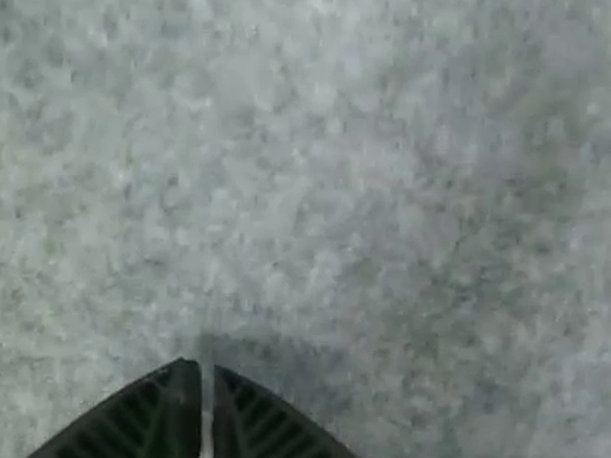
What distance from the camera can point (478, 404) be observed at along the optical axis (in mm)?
146

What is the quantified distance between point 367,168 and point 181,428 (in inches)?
2.60

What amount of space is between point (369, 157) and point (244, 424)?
0.063 m

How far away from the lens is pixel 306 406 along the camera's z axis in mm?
135

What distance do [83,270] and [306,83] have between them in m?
0.059

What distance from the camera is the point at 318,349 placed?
13.7cm

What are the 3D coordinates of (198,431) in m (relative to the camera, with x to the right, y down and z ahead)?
(-0.019, 0.037, 0.119)

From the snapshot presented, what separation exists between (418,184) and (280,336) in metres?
0.044

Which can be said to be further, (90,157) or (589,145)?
(589,145)

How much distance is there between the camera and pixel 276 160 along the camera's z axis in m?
0.139

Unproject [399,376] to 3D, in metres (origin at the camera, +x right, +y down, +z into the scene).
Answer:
(0.020, 0.031, 0.141)

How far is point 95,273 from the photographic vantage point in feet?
0.416

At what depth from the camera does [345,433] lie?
0.449 ft

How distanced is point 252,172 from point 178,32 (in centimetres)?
3.2

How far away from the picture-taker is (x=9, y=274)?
4.82 inches

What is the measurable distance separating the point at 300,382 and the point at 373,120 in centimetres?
5.7

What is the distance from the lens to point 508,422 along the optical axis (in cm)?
14.7

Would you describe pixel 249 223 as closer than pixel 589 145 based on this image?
Yes

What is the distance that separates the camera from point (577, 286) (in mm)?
155

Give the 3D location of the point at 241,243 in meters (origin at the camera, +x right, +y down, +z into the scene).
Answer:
(-0.013, 0.003, 0.135)
